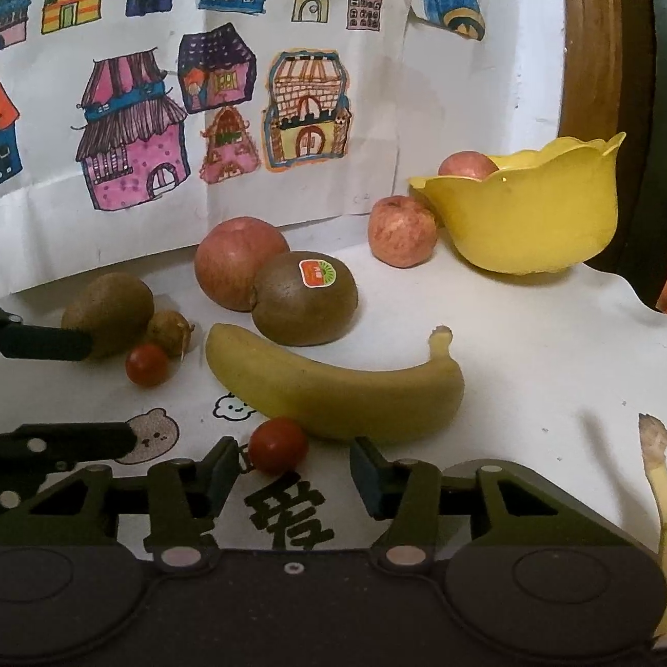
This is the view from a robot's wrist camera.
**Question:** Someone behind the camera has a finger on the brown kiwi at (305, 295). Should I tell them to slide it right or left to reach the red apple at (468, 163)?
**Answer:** right

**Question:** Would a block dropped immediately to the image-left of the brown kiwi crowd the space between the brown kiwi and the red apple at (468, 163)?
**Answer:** no

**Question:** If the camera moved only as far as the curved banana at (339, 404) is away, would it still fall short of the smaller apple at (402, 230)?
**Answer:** yes

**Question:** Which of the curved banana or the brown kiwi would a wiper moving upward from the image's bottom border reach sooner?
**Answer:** the curved banana

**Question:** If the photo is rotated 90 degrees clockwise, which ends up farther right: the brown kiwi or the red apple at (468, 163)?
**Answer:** the red apple

